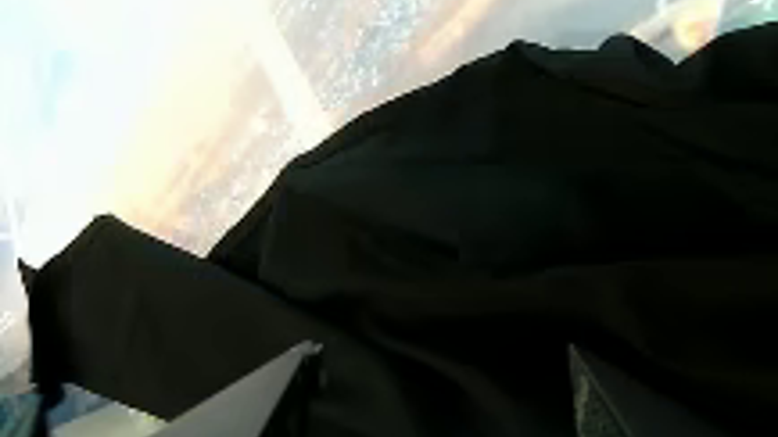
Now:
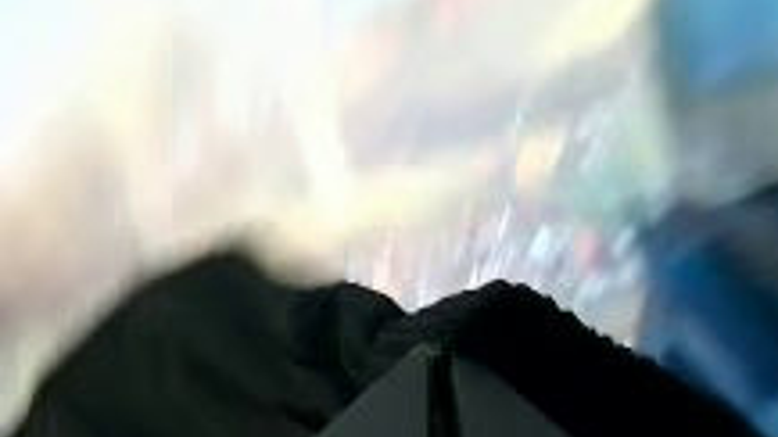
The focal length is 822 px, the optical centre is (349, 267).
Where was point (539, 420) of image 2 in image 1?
on the gripper
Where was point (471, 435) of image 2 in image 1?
on the gripper
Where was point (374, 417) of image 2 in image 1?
on the gripper
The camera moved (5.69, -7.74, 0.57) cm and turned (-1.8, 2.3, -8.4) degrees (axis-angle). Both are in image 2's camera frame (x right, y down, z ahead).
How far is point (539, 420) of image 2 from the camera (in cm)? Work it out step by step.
In image 1: it moves with the camera, so can't triangulate
Estimated depth ≈ 12.8 cm
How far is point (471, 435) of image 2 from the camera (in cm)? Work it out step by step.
In image 1: it moves with the camera, so can't triangulate
Estimated depth ≈ 12.6 cm
